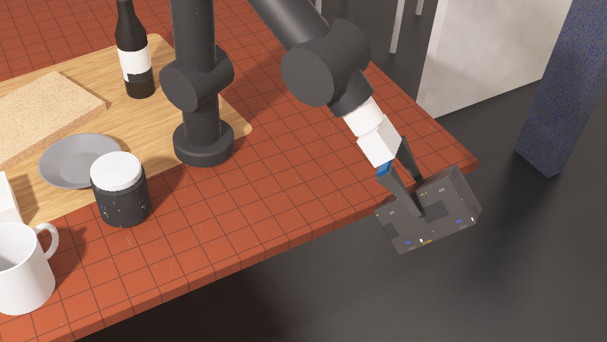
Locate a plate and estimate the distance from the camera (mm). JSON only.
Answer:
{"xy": [74, 159], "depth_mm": 1089}

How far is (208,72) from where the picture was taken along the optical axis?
0.98m

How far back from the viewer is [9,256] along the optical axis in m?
0.90

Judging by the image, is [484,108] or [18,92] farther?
[484,108]

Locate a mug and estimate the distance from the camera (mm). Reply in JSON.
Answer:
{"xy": [29, 275], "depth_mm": 828}

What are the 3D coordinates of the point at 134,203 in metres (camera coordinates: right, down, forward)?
(-0.273, 0.052, 0.954)

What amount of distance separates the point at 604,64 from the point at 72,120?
5.020 feet

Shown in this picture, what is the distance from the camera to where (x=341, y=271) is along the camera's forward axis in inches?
71.47

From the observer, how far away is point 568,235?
1.95m

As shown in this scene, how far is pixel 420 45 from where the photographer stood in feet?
8.95

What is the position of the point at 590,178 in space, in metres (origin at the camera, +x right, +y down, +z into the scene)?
(1.045, 0.026, 2.151)

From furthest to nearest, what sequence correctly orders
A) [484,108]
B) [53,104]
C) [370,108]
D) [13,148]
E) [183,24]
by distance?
[484,108], [53,104], [13,148], [183,24], [370,108]

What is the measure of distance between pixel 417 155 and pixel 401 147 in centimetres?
27.5

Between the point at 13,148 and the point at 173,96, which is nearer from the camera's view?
the point at 173,96

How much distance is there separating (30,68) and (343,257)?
40.90 inches

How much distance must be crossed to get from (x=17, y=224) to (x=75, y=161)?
9.77 inches

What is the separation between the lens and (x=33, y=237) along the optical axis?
2.825 ft

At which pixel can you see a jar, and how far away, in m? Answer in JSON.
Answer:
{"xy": [120, 189], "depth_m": 0.924}

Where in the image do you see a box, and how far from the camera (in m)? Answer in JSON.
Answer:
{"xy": [436, 207], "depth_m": 0.831}

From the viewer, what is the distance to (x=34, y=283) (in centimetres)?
84.4

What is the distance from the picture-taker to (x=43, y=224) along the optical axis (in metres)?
0.88
